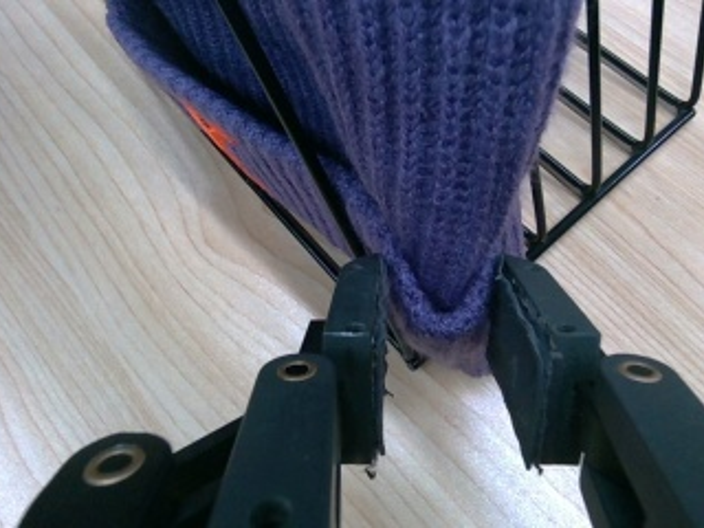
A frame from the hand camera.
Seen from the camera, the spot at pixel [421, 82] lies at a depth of 6.2 centimeters.
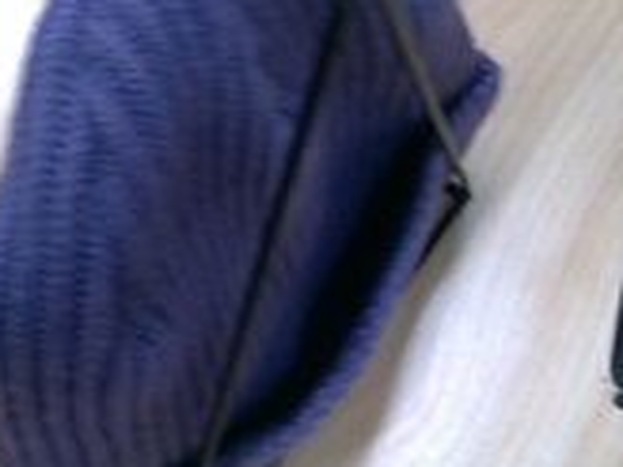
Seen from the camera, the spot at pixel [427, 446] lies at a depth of 27.8 centimeters.
